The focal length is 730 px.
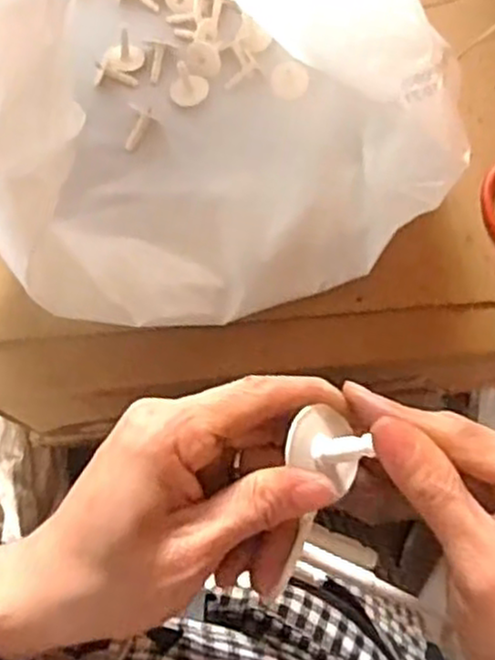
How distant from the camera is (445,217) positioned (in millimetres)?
659

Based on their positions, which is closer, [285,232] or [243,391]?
[243,391]

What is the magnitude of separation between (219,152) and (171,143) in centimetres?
4.7

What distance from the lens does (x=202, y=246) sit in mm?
617

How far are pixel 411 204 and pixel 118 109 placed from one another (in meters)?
0.273

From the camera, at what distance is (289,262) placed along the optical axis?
0.619 metres

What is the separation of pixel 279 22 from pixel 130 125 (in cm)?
16.6

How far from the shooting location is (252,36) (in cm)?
64.4

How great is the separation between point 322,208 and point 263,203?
0.050 metres

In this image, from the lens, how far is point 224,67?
0.645 meters

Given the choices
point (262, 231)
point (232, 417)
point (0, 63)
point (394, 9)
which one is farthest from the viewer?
point (262, 231)

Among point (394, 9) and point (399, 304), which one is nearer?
point (394, 9)

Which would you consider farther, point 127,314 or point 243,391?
point 127,314

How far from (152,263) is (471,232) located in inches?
11.34

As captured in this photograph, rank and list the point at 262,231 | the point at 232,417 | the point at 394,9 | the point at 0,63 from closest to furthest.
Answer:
the point at 232,417, the point at 0,63, the point at 394,9, the point at 262,231

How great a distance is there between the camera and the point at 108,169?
634 mm

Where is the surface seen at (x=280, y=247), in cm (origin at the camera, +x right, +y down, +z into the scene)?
(2.8, -7.1, 61.5)

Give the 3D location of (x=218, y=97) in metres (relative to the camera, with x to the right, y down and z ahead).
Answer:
(-0.027, -0.217, 0.656)

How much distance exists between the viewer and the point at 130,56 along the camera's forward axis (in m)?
0.637

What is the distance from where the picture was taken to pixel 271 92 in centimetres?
66.1

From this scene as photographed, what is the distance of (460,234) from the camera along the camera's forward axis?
2.159 feet

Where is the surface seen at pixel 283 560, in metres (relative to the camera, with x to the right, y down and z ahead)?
(0.013, 0.085, 0.290)

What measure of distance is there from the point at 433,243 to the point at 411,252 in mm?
25
